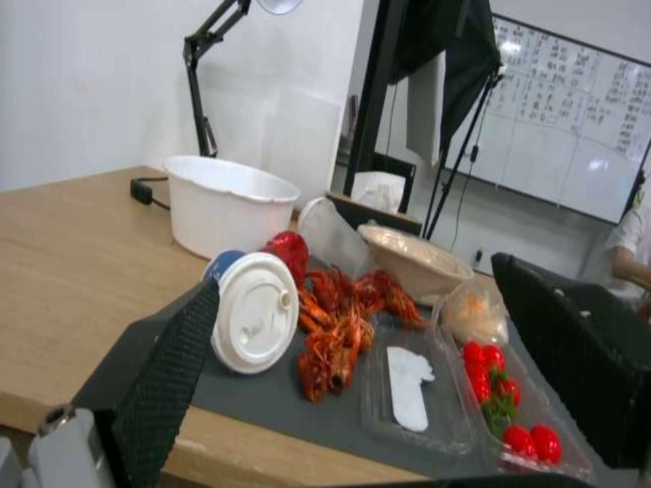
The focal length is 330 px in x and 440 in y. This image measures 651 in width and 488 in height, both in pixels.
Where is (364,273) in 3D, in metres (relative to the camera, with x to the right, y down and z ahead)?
(0.061, 0.029, 0.541)

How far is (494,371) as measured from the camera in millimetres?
378

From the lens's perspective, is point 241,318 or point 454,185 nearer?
point 241,318

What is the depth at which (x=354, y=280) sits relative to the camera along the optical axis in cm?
48.4

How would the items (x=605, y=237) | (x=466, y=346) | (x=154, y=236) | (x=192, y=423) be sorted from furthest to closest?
1. (x=605, y=237)
2. (x=154, y=236)
3. (x=466, y=346)
4. (x=192, y=423)

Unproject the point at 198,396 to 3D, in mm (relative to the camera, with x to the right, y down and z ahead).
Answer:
(-106, 90, 271)

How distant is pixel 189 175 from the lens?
0.58 m

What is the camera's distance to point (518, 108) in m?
2.46

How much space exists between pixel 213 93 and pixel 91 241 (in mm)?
454

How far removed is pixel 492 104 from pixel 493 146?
238mm

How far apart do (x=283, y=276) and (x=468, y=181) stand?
9.566 ft

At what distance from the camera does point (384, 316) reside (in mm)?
462

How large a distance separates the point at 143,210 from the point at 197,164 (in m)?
0.12

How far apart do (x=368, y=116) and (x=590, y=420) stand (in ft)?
3.07

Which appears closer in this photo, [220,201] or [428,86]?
[220,201]

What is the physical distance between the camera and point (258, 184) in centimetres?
64.3

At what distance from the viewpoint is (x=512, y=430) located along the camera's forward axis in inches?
11.98

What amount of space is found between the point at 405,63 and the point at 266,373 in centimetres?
98.1

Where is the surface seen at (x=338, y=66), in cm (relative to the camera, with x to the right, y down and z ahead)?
(2.6, -32.6, 78.0)

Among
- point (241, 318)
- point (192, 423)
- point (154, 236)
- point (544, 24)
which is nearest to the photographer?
point (192, 423)

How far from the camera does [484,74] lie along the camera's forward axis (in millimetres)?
1351

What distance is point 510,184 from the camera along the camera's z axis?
2.58 m

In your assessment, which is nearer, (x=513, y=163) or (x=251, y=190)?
(x=251, y=190)
